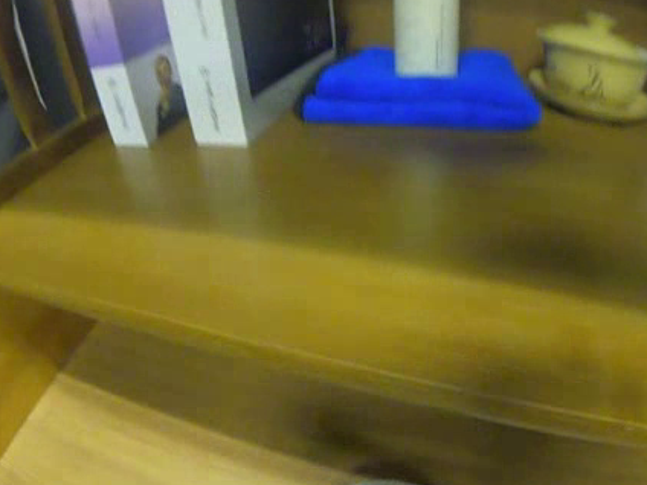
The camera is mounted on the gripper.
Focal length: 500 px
Prompt: How far would I have to move to get from the folded blue towel near (423, 95) to the cream lidded teacup near (595, 61) in a straight line?
Response: About 4 inches.

Prompt: How far would I have to move to get from the brown wooden tabletop near (455, 278) to point (315, 16) in a straight line?
Response: About 10 inches.

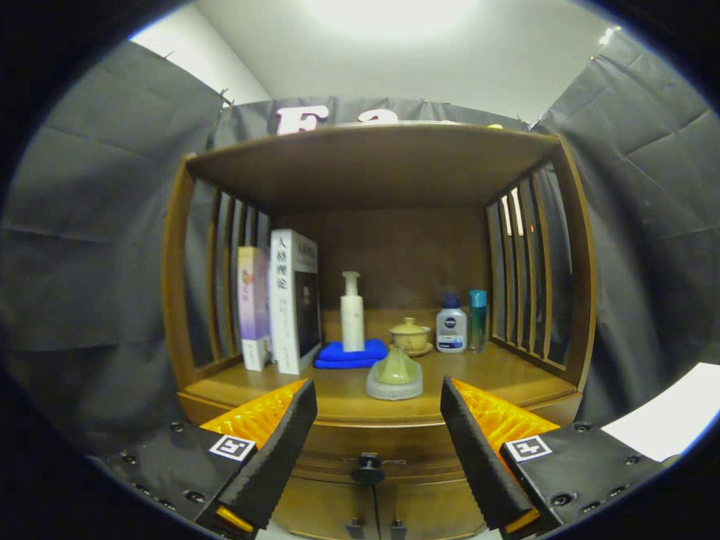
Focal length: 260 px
Prompt: How far would I have to move to get from the small dark round knob near (368, 467) to the folded blue cloth near (343, 359) in a straight line?
Response: About 9 inches.

Prompt: How far would I have to move to get from the slim teal bottle near (478, 320) to the wooden cabinet near (378, 299) in a straight line?
Response: About 9 inches.

